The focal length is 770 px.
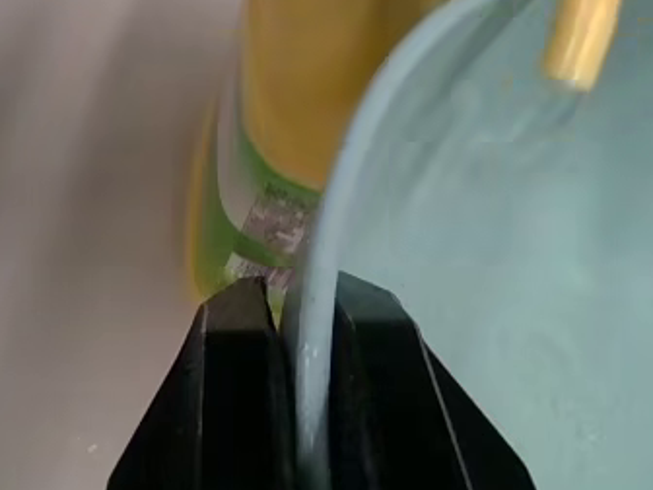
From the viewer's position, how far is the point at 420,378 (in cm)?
7.1

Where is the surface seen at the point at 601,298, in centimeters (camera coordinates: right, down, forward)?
(4.8, 0.9, 13.8)

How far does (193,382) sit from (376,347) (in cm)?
1.7

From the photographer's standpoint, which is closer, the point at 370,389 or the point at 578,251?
the point at 370,389

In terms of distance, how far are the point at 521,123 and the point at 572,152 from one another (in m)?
0.013

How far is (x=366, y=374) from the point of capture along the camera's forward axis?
0.227 feet

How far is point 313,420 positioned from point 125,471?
0.057 ft

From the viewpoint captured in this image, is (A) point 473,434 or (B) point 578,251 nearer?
(A) point 473,434

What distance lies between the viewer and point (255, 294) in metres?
0.080

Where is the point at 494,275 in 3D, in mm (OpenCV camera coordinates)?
(28, 5, 132)

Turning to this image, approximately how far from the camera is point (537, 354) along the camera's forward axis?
0.440 feet

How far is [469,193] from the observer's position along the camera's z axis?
0.127 meters

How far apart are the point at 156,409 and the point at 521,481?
0.032m

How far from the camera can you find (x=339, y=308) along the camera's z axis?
3.00 inches

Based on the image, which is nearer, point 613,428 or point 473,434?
point 473,434

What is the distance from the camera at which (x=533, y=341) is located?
0.134 metres

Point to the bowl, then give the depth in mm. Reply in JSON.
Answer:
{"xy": [613, 352], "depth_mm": 138}

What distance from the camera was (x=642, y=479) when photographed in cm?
13.7
